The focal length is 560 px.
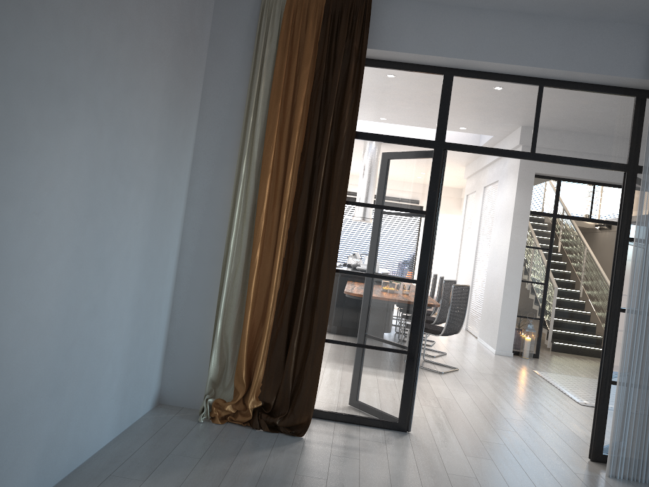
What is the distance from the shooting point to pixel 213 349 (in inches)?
152

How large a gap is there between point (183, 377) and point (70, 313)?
1.58 meters

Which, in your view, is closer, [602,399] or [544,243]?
[602,399]

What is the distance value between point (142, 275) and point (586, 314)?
29.3 feet

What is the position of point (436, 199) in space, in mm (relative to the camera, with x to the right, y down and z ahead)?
(824, -216, 4140)

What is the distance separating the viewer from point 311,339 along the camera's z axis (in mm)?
3767

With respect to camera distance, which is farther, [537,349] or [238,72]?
[537,349]

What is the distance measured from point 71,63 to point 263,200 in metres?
1.76

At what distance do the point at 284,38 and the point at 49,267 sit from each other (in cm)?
239

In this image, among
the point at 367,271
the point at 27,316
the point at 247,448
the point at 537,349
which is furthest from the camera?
the point at 537,349

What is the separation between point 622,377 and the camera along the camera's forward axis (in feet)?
12.4

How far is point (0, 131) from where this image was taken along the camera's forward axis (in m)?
1.94

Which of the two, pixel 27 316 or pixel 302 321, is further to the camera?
pixel 302 321

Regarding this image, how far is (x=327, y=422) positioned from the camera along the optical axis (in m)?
4.09

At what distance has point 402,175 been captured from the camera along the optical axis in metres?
4.17

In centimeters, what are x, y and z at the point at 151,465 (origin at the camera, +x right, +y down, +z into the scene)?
(-92, 126, 299)

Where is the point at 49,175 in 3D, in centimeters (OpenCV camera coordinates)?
(-111, -22, 227)

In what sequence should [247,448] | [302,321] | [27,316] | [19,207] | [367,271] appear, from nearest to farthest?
[19,207]
[27,316]
[247,448]
[302,321]
[367,271]

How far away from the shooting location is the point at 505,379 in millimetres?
6481

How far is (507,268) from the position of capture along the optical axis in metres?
8.20

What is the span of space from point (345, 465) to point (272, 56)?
2.76 metres

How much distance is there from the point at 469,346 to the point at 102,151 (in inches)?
279

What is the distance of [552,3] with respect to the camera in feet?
12.3
